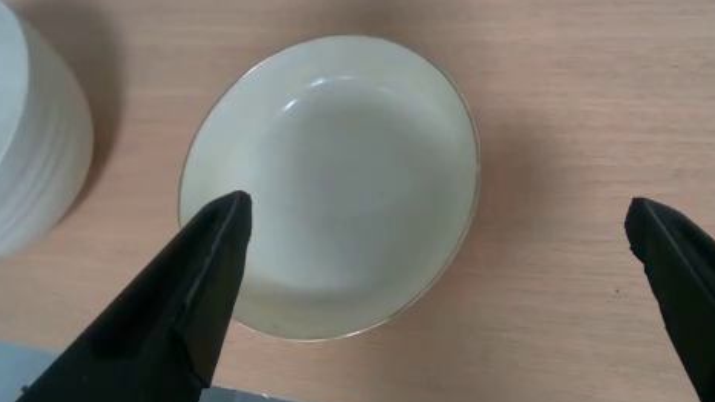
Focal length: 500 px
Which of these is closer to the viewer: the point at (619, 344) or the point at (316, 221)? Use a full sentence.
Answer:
Comparing how far the point at (619, 344) and the point at (316, 221) are from the camera, the nearer is the point at (619, 344).
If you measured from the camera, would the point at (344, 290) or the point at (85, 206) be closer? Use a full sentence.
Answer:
In the comparison between the point at (344, 290) and the point at (85, 206), the closer to the camera is the point at (344, 290).
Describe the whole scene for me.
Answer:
A pale, shallow dish with a thin darker rim sits on a light wood-grain surface. Part of a white, ridged container shows at the upper left, and two black gripper fingers reach in from the lower left and the right.
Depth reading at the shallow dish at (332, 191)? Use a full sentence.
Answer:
By my estimate, the shallow dish at (332, 191) is 26.0 centimetres from the camera.
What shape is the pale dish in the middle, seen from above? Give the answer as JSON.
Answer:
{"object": "pale dish", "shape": "round"}
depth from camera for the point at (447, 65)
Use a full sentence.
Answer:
The distance from the camera to the point at (447, 65) is 26.8 centimetres.
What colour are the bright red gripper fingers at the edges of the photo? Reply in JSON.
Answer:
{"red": false, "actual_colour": "black"}
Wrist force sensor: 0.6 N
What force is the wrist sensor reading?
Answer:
The wrist force sensor reads 0.6 N.
